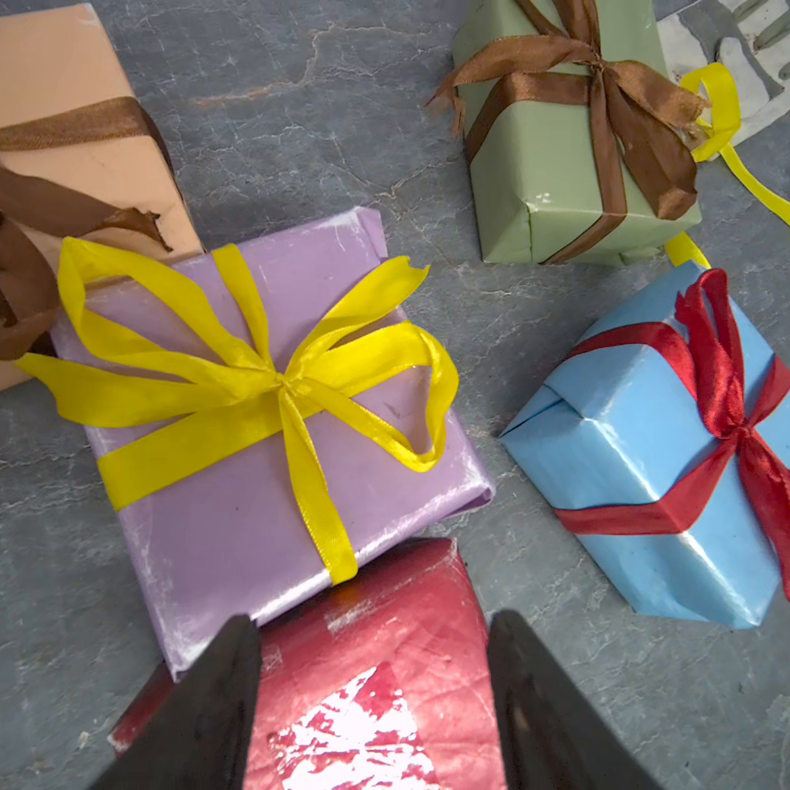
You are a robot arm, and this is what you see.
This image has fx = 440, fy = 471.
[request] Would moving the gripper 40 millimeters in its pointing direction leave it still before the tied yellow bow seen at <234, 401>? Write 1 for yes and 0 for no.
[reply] 1
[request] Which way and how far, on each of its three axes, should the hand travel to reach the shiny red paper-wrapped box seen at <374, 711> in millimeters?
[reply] Right: 4 millimeters, down: 82 millimeters, forward: 32 millimeters.
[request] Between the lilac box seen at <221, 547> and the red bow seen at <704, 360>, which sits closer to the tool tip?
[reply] The lilac box.
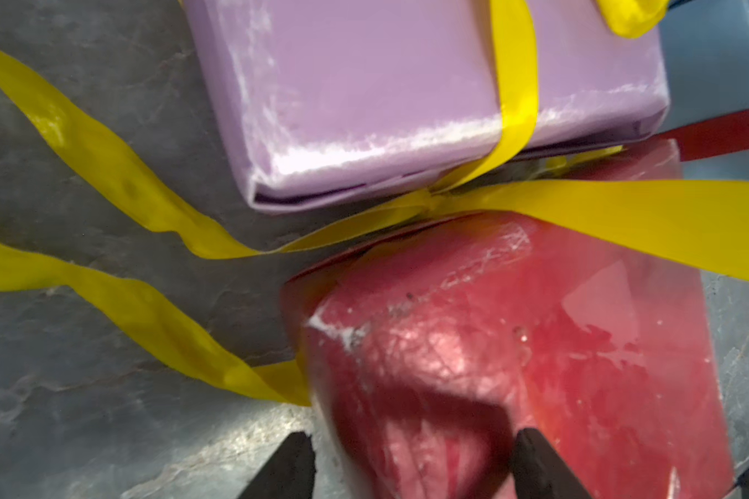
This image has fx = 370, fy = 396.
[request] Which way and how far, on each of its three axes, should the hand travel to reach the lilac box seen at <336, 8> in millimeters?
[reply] Left: 13 millimeters, up: 93 millimeters, forward: 21 millimeters.
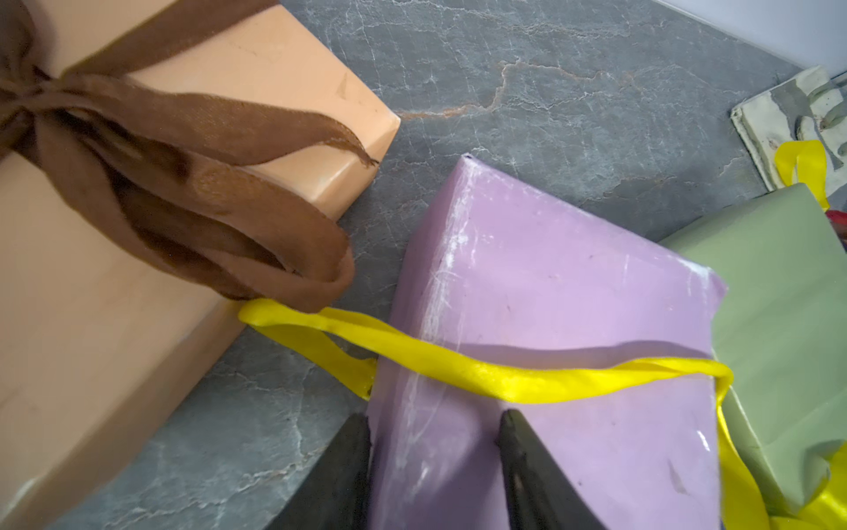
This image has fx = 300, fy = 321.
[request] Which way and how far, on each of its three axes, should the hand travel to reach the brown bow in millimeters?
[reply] Left: 83 millimeters, up: 75 millimeters, forward: 27 millimeters.
